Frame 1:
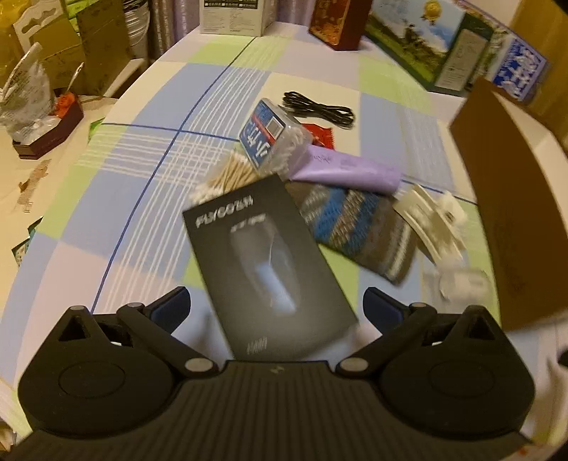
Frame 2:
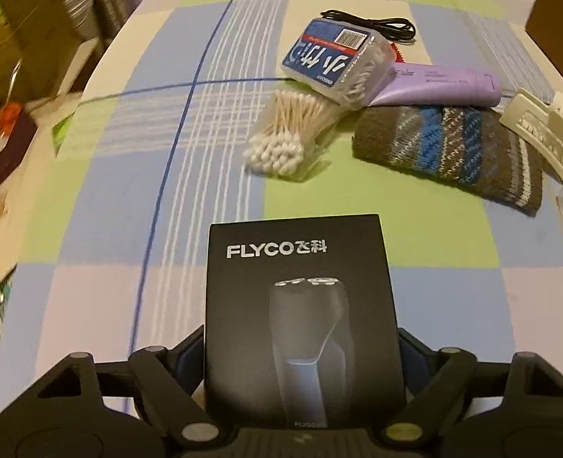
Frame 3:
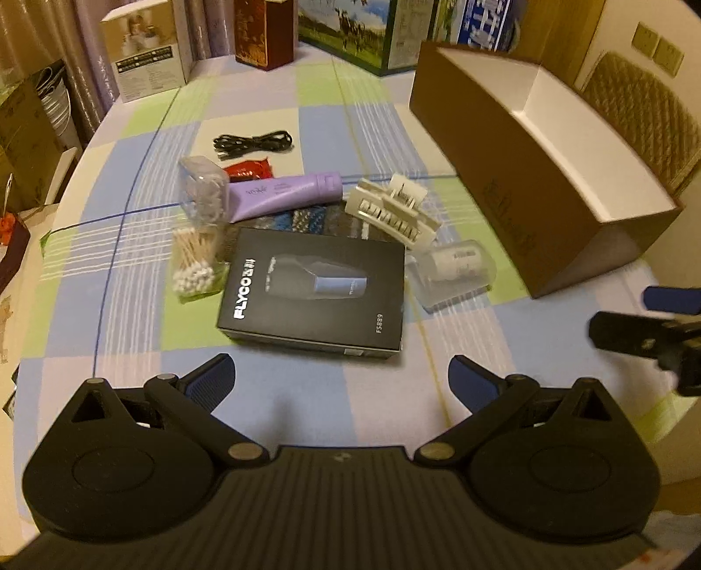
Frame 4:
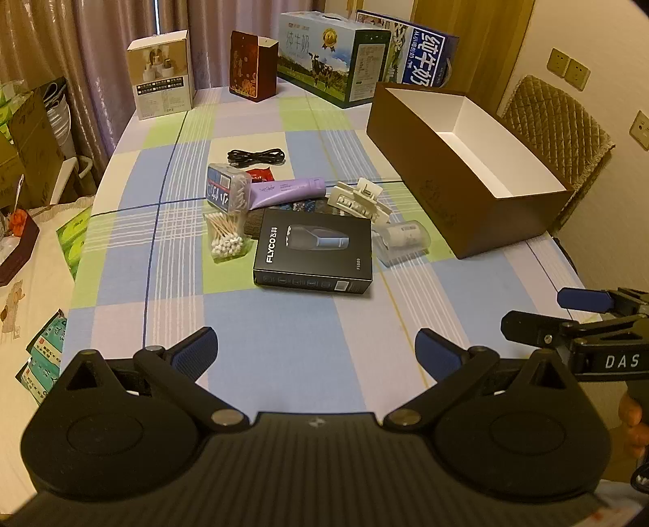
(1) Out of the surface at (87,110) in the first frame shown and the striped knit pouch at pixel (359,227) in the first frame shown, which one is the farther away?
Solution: surface at (87,110) in the first frame shown
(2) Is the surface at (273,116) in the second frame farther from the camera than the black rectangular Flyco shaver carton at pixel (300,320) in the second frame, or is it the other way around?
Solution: surface at (273,116) in the second frame
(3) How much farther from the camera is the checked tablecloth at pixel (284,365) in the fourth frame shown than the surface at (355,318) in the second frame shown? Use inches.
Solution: 6.9
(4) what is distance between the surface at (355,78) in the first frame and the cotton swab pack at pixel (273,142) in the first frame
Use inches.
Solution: 11.3
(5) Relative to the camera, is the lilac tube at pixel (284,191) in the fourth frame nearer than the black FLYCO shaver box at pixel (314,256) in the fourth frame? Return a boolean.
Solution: false
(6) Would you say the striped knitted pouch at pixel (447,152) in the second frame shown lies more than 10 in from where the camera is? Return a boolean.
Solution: false
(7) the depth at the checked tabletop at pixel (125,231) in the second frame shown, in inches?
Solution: 8.4
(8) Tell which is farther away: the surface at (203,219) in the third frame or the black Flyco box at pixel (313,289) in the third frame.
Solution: surface at (203,219) in the third frame
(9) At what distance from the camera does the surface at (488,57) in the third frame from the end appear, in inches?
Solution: 11.2
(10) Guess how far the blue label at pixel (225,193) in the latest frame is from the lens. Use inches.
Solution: 14.6
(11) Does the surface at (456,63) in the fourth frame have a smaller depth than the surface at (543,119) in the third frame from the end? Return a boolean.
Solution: false
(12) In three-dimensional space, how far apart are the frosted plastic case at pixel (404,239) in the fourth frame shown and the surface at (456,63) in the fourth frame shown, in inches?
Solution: 31.2
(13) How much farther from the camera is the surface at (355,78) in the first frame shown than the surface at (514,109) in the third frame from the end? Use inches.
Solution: 7.4
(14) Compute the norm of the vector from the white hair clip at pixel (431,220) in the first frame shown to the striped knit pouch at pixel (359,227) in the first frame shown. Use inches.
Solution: 2.9
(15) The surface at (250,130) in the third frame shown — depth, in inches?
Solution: 15.5
